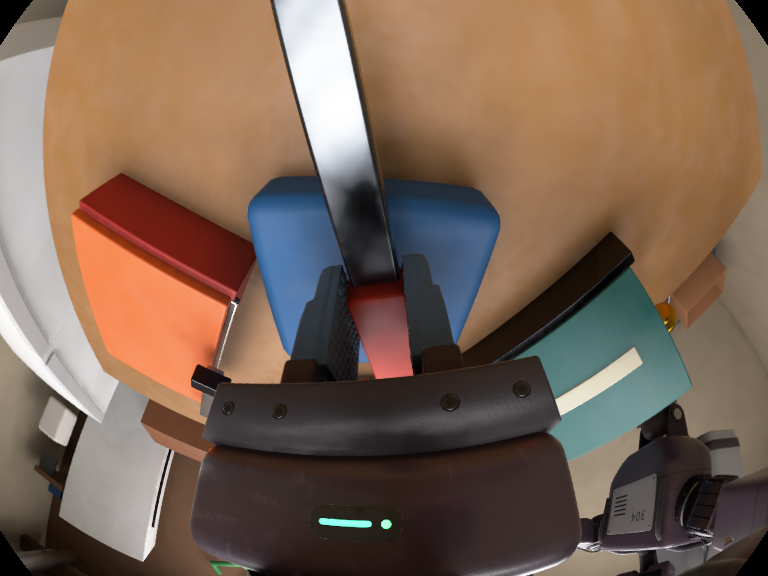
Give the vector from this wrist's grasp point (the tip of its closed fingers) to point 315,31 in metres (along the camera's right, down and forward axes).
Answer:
(-0.018, -0.077, -0.078)

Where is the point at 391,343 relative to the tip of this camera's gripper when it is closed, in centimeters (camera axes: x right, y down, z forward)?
(0.6, 2.6, 0.2)

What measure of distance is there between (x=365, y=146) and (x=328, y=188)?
2.0cm

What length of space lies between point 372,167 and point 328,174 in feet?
0.050

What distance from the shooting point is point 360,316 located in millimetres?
120

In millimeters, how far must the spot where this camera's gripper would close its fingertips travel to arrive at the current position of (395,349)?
31

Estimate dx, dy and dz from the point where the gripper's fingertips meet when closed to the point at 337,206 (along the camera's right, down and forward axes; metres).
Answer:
(-0.015, -0.031, -0.037)

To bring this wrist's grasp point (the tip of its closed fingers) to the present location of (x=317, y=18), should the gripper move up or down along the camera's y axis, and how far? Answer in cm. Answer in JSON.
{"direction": "up", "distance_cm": 8.0}

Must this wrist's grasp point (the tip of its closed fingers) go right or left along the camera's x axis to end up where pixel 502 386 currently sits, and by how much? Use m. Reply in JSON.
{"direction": "right", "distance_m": 0.030}

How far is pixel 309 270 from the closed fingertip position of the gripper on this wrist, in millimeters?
52

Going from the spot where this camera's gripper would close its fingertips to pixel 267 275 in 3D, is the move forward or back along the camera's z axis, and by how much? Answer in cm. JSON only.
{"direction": "forward", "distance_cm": 3.1}

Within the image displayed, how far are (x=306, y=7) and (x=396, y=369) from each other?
0.548ft

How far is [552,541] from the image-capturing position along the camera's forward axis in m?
0.029

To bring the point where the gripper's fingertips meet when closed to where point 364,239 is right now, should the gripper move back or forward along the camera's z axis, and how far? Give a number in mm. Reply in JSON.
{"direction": "back", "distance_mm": 27}

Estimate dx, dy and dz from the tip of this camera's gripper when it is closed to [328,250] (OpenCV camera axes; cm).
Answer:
(-2.9, -2.2, 1.9)

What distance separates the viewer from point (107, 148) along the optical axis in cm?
12.7

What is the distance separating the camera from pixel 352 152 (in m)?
0.082

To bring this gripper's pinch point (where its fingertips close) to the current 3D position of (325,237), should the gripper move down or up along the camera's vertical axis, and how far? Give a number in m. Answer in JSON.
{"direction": "up", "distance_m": 0.029}

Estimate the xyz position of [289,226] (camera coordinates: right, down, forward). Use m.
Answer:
(-0.051, -0.033, 0.140)

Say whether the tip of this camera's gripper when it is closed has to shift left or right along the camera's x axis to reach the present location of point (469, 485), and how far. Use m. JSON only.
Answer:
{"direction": "right", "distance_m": 0.019}
